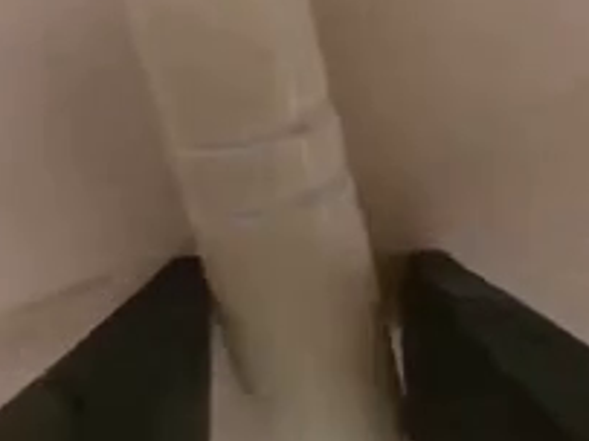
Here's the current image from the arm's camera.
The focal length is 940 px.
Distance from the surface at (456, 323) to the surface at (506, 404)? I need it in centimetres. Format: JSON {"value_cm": 1.2}
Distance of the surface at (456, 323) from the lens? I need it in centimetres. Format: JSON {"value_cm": 8.9}
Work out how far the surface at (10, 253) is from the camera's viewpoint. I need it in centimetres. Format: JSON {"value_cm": 10.3}
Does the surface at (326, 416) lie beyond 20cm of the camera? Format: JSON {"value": false}
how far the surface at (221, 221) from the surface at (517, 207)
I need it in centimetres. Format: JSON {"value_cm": 3.6}
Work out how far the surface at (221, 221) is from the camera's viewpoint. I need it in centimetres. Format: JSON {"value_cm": 8.9}
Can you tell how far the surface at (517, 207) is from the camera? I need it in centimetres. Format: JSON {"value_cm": 10.7}
